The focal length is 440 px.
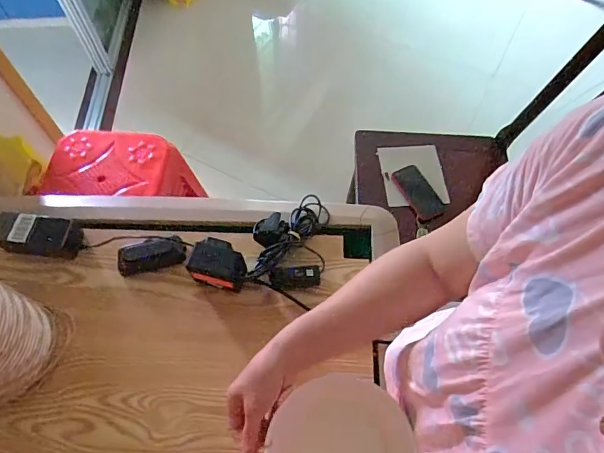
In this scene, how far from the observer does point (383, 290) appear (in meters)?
0.48

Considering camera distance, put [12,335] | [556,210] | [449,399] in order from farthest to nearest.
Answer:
1. [12,335]
2. [449,399]
3. [556,210]

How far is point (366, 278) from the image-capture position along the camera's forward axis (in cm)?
47.9

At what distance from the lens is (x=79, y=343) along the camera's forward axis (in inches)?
25.87

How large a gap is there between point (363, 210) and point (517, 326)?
48.1 cm

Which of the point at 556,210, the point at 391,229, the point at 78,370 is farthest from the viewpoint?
the point at 391,229

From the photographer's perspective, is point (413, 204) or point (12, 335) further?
point (413, 204)

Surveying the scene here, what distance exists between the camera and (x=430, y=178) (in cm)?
117.8

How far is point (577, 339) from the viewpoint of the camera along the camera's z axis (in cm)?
26.1

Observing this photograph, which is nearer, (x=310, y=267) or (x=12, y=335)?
(x=12, y=335)

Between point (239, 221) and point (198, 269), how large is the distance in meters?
0.14

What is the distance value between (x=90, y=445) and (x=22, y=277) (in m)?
0.30

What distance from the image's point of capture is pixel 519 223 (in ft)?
1.03

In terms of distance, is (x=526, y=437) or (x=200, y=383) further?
(x=200, y=383)

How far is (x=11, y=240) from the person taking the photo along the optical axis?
0.68m

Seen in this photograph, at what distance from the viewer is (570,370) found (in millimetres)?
264

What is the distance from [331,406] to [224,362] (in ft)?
0.57

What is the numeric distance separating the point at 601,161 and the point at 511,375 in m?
0.15

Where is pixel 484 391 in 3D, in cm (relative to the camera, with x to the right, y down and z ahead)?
(13.6, 12.3, 32.3)

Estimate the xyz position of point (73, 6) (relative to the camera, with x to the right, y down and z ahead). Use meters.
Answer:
(-1.008, -0.966, 1.933)

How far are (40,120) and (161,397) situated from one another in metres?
1.12

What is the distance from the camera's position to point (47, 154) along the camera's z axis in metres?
1.39

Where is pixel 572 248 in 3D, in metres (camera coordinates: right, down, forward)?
(0.167, 0.014, 0.274)
